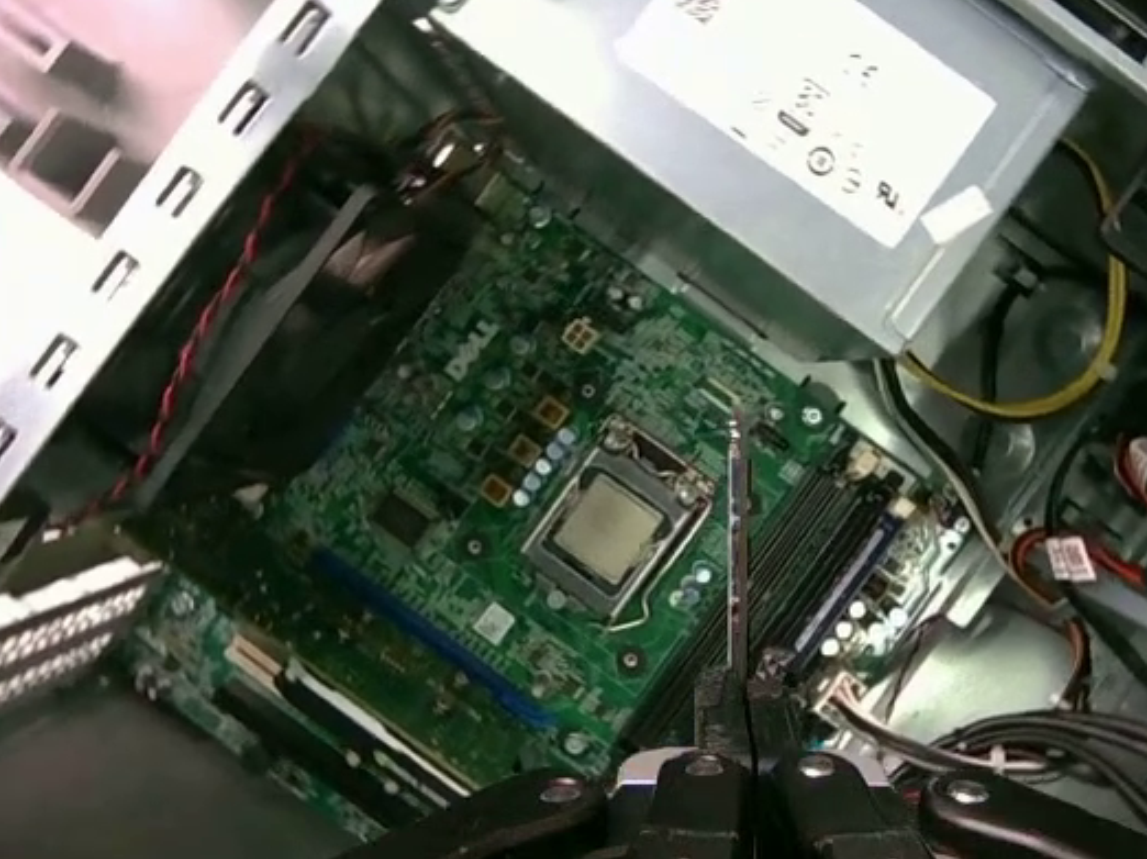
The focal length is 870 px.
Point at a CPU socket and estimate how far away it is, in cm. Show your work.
Position in the image: (636, 501)
Endpoints: (570, 593), (669, 450)
Span in pixels = √((669 - 570)² + (593 - 450)²) = 174 px
True span ≈ 6.7 cm
Distance from the camera = focal length × true span / span in pixels = 870 × 6.7 / 174 = 33.5 cm
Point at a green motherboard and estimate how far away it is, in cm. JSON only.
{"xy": [495, 563], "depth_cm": 34.0}
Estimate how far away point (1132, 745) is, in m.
0.273
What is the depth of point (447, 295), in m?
0.341
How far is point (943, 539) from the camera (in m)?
0.343
